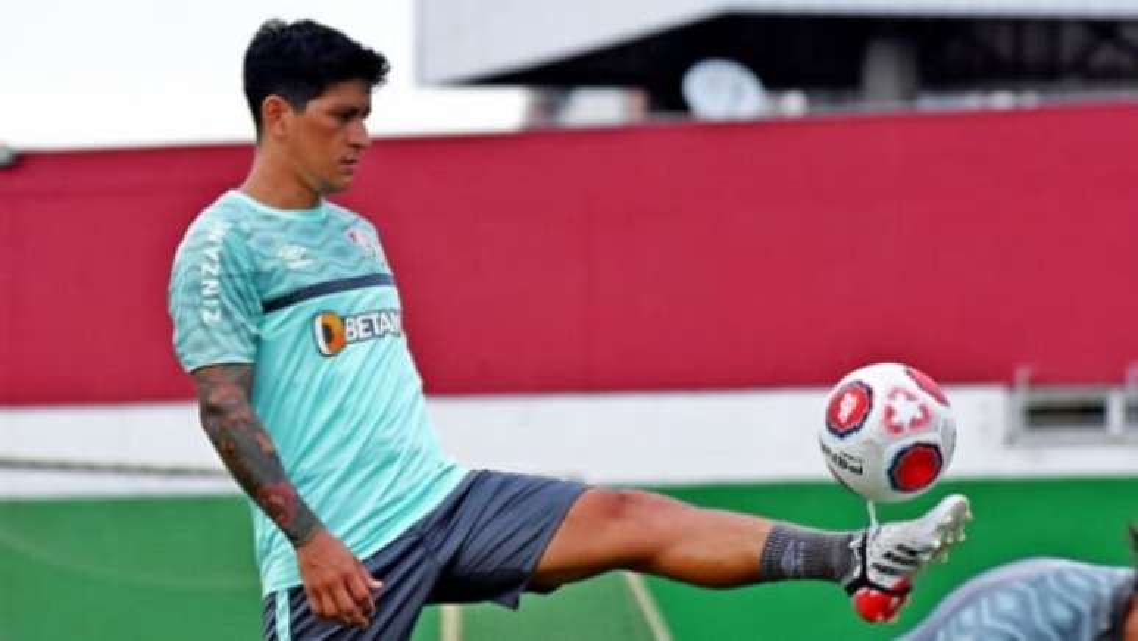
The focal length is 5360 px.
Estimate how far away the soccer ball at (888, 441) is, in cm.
962.5
